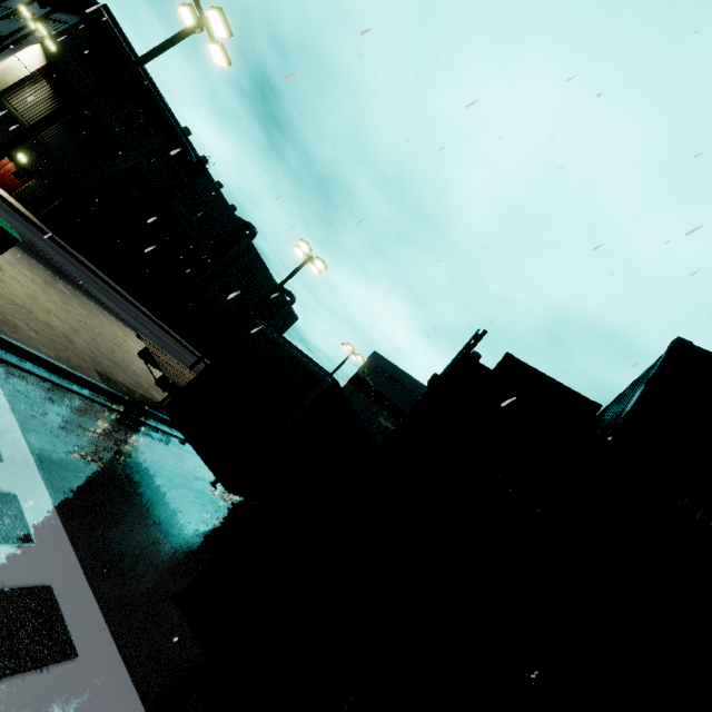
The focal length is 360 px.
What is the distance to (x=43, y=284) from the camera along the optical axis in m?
13.1

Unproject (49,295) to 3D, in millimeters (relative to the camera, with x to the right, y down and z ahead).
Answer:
(-10661, -2109, 12383)

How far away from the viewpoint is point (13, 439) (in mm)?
5227

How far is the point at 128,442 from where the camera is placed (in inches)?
326

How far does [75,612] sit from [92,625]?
0.23m

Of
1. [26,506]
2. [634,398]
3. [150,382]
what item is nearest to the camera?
[26,506]

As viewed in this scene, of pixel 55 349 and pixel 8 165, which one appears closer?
pixel 55 349

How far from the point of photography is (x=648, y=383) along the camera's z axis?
569cm

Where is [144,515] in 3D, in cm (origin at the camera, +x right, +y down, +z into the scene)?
(-373, 281, 627)

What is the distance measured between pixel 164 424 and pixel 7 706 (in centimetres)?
912

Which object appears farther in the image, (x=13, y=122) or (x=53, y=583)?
(x=13, y=122)

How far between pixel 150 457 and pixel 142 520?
8.93 ft

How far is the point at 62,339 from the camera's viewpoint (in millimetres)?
9680

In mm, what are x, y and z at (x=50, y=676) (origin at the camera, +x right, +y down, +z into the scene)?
(-2639, 2773, 3076)

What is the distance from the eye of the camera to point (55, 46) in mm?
24922

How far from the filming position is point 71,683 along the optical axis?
3160 millimetres

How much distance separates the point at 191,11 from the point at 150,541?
15.4m

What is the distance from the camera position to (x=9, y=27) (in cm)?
3072

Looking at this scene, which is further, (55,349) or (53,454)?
(55,349)

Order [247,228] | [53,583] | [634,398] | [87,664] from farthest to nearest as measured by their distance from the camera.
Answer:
[247,228], [634,398], [53,583], [87,664]

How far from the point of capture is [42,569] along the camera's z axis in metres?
3.87

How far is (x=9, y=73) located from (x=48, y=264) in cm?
1783

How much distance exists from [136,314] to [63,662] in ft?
108
